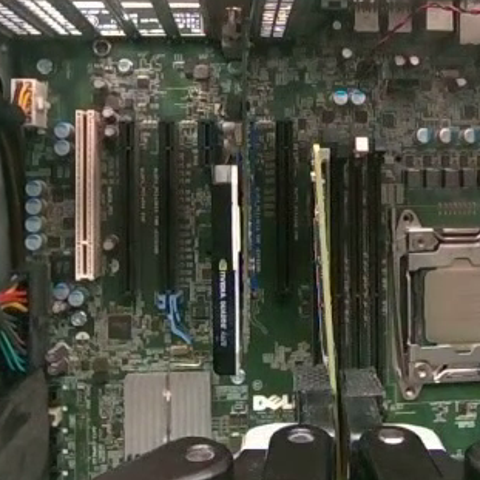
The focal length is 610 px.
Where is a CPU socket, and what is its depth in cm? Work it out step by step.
Position in the image: (460, 318)
Endpoints: (455, 229), (462, 382)
Span in the image = √((462 − 455)² + (382 − 229)²) = 153 px
Physical span ≈ 8.3 cm
Depth = focal length × physical span / span in the image = 610 × 8.3 / 153 = 33.1 cm
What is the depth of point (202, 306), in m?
0.322
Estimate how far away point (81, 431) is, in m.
0.316
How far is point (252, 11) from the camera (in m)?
0.270
